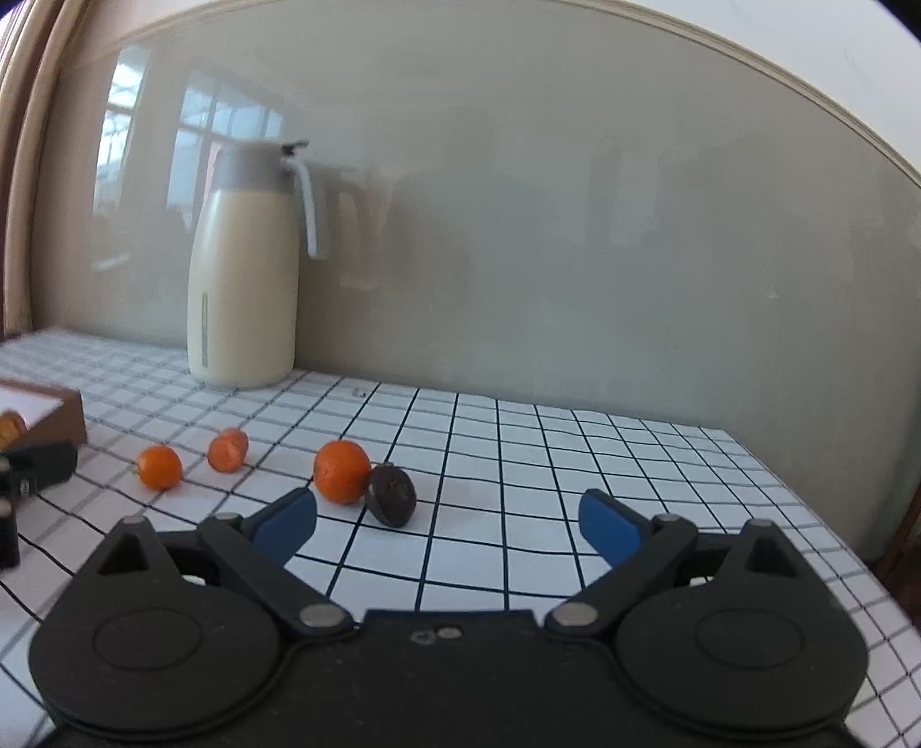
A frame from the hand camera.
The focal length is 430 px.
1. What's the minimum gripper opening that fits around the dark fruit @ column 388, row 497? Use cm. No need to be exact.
3 cm
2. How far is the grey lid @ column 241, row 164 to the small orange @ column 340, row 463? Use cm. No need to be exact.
34 cm
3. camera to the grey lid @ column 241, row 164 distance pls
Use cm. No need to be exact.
37 cm
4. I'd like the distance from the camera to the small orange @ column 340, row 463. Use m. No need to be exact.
0.27 m
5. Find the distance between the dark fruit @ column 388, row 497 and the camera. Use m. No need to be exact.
0.27 m
